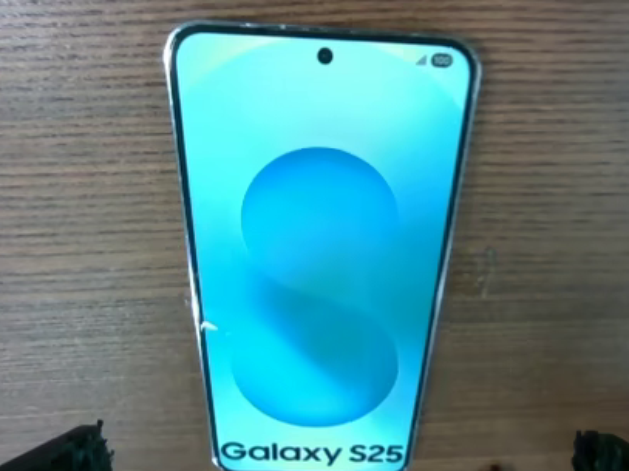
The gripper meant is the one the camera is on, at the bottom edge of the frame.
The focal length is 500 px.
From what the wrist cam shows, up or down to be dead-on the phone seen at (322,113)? Camera frame says up.
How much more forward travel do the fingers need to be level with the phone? I'd say 53 millimetres.
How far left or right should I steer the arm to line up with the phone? 6 millimetres left or so.
